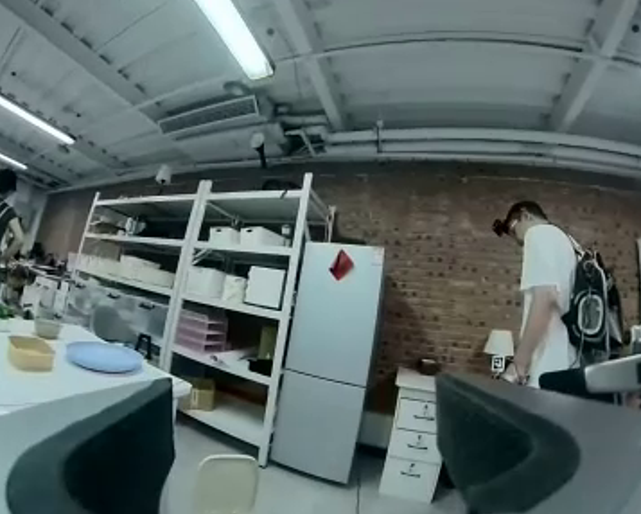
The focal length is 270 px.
[request] What's the as-the-crow-flies distance from the surface at (x=270, y=15) to the surface at (x=347, y=365) in metres? Format: JSON
[reply] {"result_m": 2.35}
[request] What's the range from the camera to the surface at (x=320, y=421) in metres? Format: JSON
[reply] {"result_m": 1.52}
[request] camera distance: the surface at (x=386, y=24) less than the surface at (x=381, y=151)? Format: JSON
[reply] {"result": true}
[request] is the surface at (x=347, y=365) nearer to camera compared to the surface at (x=70, y=290)
Format: JSON
[reply] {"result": true}
